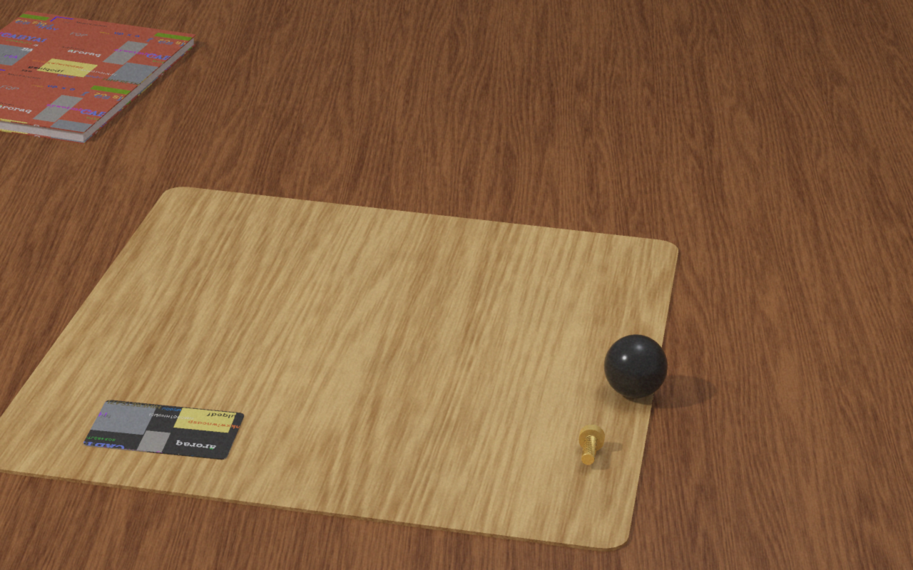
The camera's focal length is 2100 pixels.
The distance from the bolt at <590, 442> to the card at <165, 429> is 0.25 m.
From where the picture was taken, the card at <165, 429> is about 1.25 m away.
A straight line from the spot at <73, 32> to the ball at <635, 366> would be 0.75 m long.
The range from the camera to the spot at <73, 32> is 1.83 m.
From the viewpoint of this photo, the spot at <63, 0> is 1.93 m away.
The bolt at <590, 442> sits 1.24 m from the camera.
